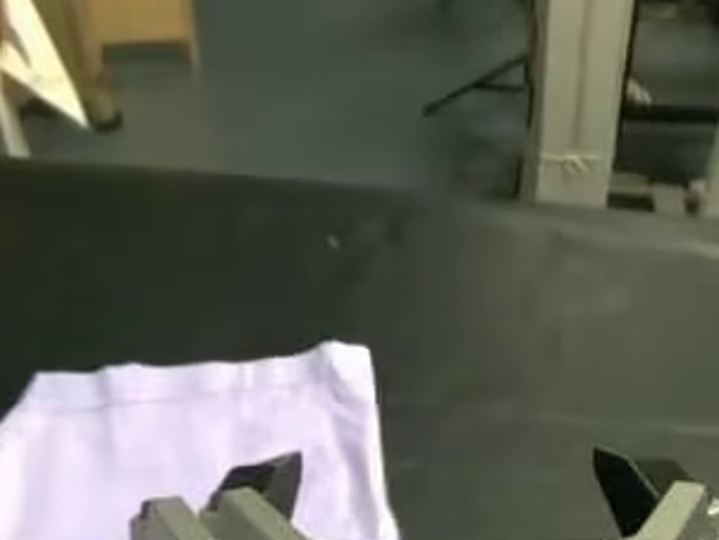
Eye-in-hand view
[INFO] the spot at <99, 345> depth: 38 cm
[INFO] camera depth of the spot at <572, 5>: 105 cm
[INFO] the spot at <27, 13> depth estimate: 116 cm
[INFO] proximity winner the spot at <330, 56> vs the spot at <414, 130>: the spot at <414, 130>
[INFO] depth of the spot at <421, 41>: 287 cm
